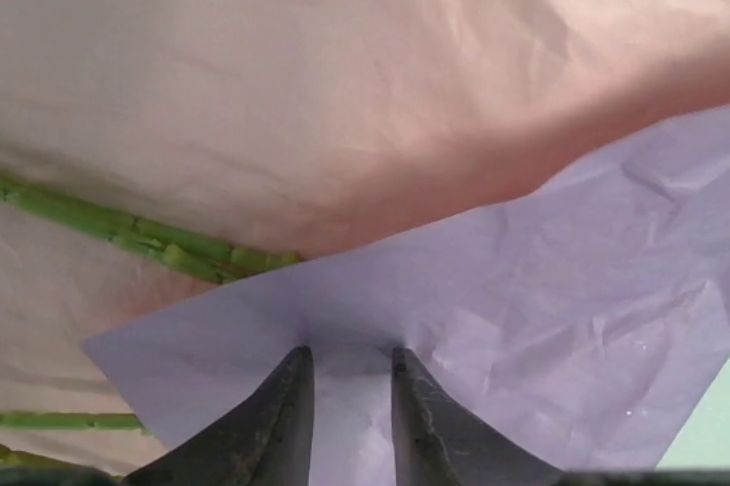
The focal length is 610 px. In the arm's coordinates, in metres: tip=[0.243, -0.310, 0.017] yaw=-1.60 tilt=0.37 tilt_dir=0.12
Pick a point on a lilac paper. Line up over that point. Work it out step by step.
Lilac paper: at (574, 299)
Where the gripper would land: (351, 349)
Offset right in the picture ≈ 0.053 m
Offset up in the picture ≈ 0.017 m
Picture right, in the arm's axes = (cos(yaw), sin(yaw)) = (cos(-1.60), sin(-1.60)) = (-0.029, -1.000)
Picture up, in the arm's axes = (-sin(yaw), cos(yaw)) = (1.000, -0.029)
Move = offset right × picture right + offset up × picture up = 0.053 × (-0.029, -1.000) + 0.017 × (1.000, -0.029) = (0.015, -0.053) m
Target = tip + move = (0.243, -0.310) + (0.015, -0.053) = (0.258, -0.363) m
Distance to move = √(0.015² + (-0.053)²) = 0.055 m
Lined up to begin with (within 0.02 m)? 0.055 ≥ 0.02, so no
